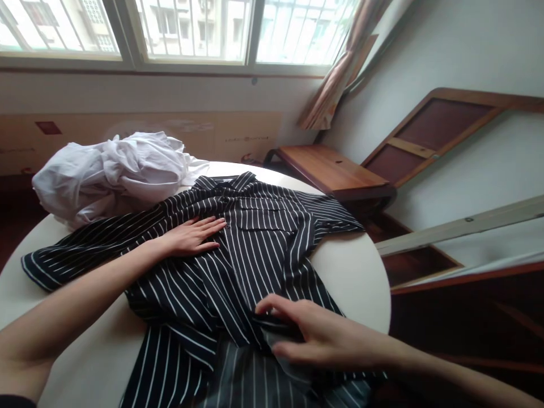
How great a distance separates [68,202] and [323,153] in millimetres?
1509

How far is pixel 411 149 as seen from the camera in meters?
1.252

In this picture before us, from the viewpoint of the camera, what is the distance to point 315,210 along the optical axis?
0.532 meters

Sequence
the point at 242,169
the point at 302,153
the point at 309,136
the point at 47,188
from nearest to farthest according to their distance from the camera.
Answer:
the point at 47,188
the point at 242,169
the point at 302,153
the point at 309,136

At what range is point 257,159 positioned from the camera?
169.9cm

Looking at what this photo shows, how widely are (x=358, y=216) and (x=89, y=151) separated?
1591 millimetres

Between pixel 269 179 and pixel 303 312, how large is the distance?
467 mm

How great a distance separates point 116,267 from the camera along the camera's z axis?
22.0 centimetres

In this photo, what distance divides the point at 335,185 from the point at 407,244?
0.515m

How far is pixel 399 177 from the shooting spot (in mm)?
1283

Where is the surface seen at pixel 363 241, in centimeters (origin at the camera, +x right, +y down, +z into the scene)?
(19.3, 11.2, 47.0)

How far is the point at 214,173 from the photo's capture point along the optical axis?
1.951 feet

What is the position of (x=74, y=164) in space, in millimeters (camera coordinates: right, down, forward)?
(-433, -120, 299)

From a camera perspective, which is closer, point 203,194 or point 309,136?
point 203,194

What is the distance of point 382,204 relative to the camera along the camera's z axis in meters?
1.399

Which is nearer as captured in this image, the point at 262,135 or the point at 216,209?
the point at 216,209

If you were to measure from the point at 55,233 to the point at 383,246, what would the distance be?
130.2cm

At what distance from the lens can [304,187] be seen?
2.033ft

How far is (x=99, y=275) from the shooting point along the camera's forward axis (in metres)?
0.202

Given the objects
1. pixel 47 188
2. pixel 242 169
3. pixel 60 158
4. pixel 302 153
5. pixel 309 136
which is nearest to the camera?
pixel 47 188

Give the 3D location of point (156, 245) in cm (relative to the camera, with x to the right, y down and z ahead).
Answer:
(-20.7, 10.0, 28.3)

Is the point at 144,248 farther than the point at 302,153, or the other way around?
the point at 302,153

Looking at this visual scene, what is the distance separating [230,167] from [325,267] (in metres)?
0.502
